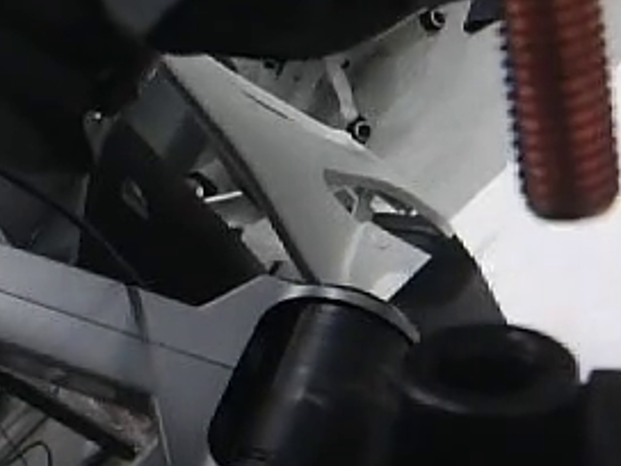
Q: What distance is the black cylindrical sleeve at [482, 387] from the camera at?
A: 4.1 in.
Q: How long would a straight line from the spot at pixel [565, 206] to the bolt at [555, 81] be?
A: 0.5 in.
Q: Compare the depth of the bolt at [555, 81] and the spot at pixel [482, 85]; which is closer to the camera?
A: The bolt at [555, 81].
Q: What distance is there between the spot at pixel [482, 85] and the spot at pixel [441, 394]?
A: 105.3 in.
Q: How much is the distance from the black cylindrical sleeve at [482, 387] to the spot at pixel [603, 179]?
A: 0.9 in.
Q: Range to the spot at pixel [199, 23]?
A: 5.6 in.
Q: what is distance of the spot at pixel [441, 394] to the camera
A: 4.0 in.
